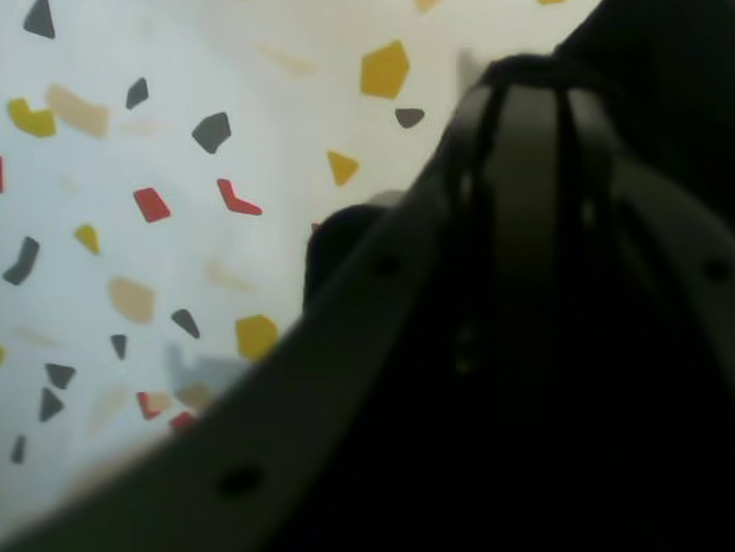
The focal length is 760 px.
**Order the point at <67, 157> and the point at <332, 401> by distance to the camera: which is closest?**
The point at <332, 401>.

**Which one is less deep in the scene, the point at <14, 408> or the point at <161, 259>?**
The point at <161, 259>.

**Depth estimate for the point at <216, 41>, please. Roughly is fine. Say it as you would aloud.**
Eighteen centimetres.

**Judge whether the point at <702, 17> lies more than 10 centimetres away from the camera.**
Yep.

**Estimate the distance that separates the point at <14, 408> and the point at <79, 406>. Roughly is fine. Say it as you would aloud.**
Two centimetres.

**Can you measure the point at <702, 17> to the point at <67, 157>? Roughly is fine. Say it as you would aloud.**
Fifteen centimetres.

